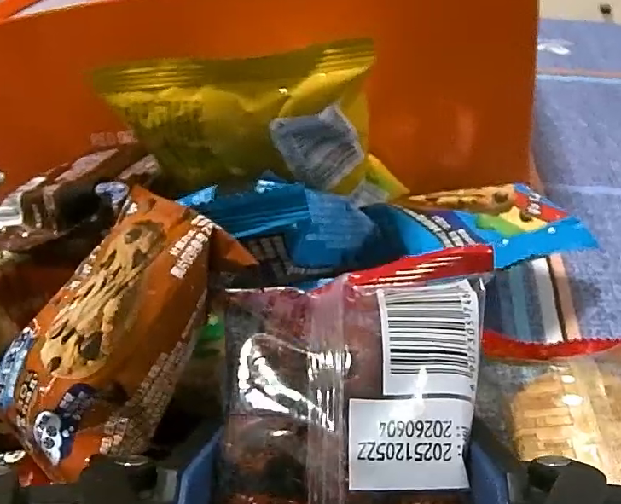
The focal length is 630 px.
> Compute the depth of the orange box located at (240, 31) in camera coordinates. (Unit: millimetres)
about 248 millimetres
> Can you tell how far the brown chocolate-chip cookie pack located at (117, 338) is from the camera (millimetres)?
about 137 millimetres
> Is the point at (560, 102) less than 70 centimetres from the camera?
yes
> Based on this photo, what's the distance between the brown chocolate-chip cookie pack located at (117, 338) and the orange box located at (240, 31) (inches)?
about 6 inches
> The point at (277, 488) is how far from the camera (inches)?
about 4 inches
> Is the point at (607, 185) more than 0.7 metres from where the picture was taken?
no
